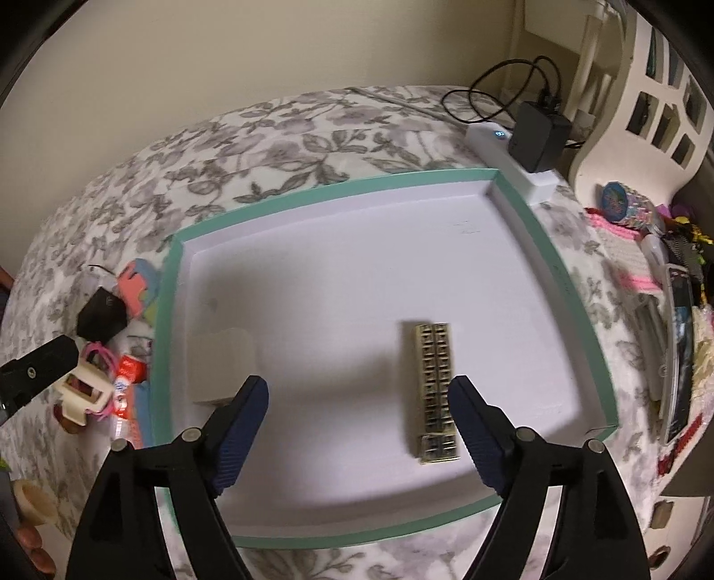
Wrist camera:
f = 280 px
- measured depth of the teal-rimmed white tray at (567, 285): 15 cm.
- the pale block at (223, 370) distance from the gold blister strip at (435, 387): 12 cm.
- depth reading for the pale block at (223, 370): 14 cm.
- the gold blister strip at (435, 387) depth (from camera): 14 cm.
